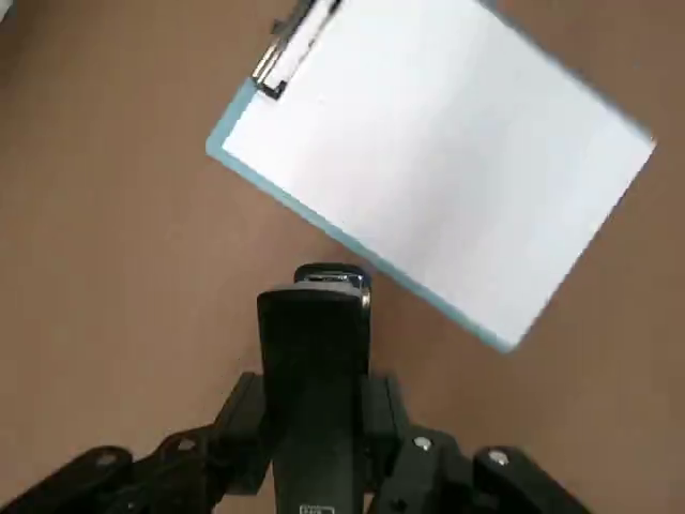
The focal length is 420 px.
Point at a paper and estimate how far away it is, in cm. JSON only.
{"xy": [429, 162], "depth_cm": 33.5}
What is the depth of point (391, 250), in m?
0.340
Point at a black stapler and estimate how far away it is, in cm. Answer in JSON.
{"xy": [313, 375], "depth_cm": 12.5}
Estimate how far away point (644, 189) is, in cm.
35.2
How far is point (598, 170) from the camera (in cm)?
34.7
